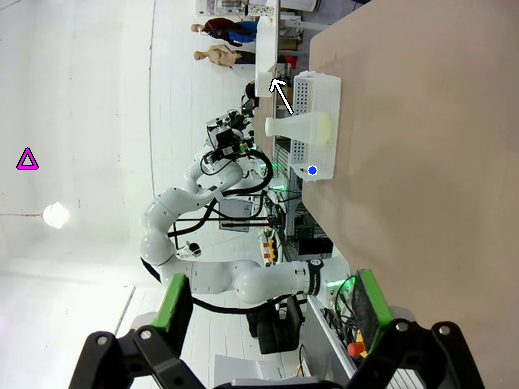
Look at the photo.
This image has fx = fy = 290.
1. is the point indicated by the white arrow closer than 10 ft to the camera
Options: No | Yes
Yes
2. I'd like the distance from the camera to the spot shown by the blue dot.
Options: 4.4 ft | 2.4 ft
2.4 ft
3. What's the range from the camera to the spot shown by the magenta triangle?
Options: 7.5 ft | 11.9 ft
11.9 ft
